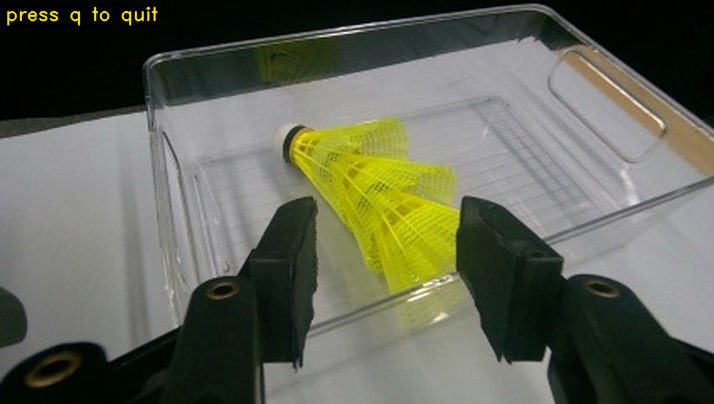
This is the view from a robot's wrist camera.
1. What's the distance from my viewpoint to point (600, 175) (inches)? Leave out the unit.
10.6
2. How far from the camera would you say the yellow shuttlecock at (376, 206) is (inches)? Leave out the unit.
7.0
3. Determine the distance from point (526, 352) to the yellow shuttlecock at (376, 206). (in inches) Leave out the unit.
4.3
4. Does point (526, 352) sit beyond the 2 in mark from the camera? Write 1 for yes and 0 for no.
1
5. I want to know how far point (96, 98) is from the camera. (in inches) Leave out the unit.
40.2
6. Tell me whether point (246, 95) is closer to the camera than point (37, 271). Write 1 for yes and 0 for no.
0
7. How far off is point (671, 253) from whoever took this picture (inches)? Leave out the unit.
9.2
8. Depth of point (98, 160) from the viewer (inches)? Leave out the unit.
9.2
